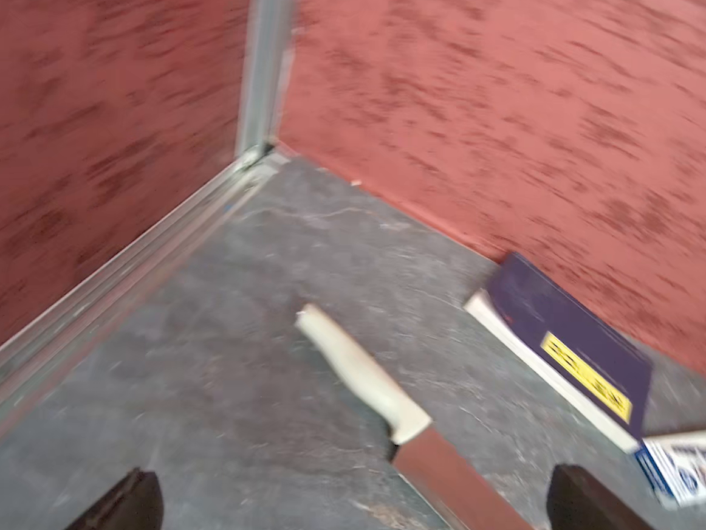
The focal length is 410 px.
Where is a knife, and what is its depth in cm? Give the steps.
Position in the image: (429, 465)
Edge pixels: (414, 488), (455, 449)
Span in the image = sqrt((455 - 414)^2 + (488 - 449)^2) = 57 px
Actual span ≈ 4.4 cm
Depth = focal length * actual span / span in the image = 410 * 4.4 / 57 = 31.6 cm
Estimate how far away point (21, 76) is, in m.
0.241
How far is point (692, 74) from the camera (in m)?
0.352
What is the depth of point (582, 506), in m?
0.082
